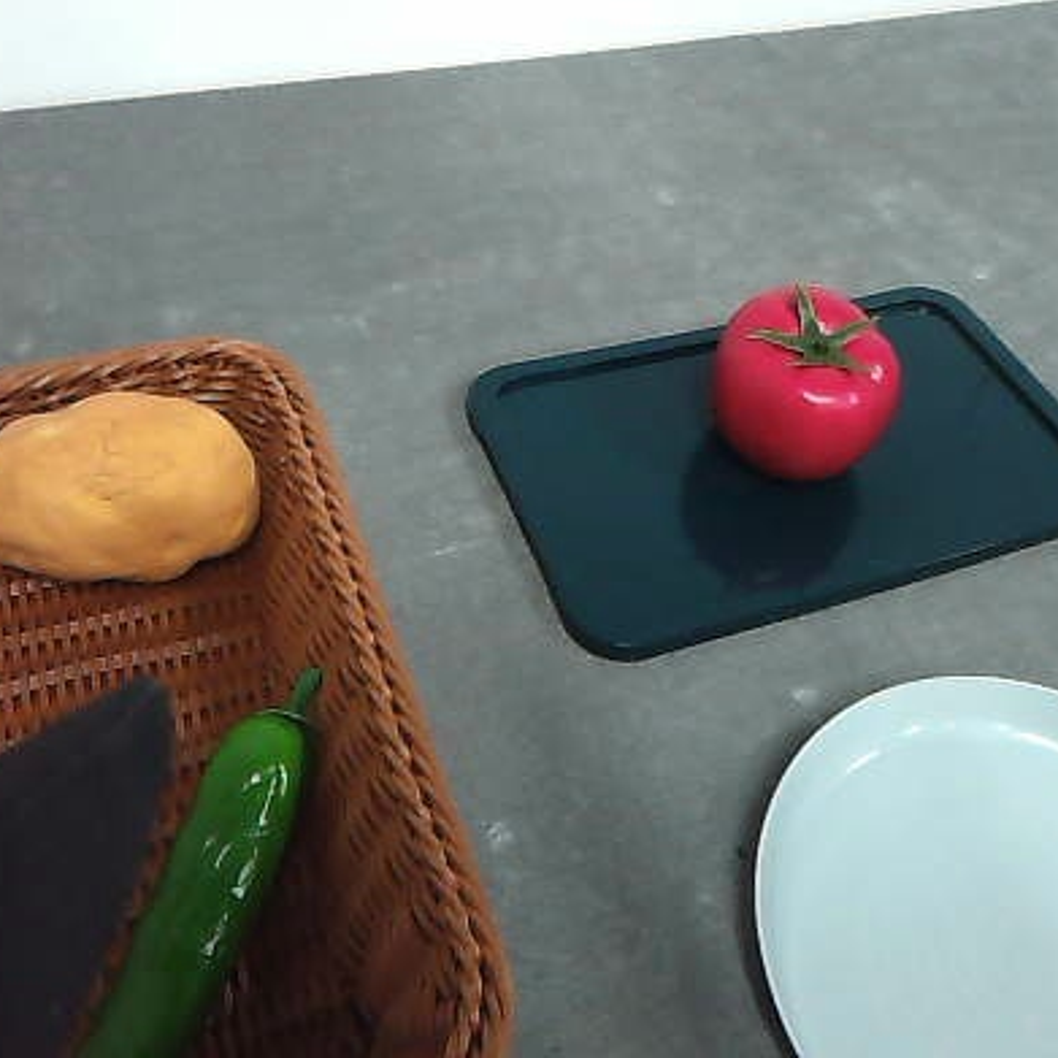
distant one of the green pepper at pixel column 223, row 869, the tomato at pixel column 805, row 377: the tomato
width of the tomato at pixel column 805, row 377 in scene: 8.3 cm
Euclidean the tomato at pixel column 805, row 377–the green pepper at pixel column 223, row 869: 27.7 cm
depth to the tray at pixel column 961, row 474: 54.9 cm
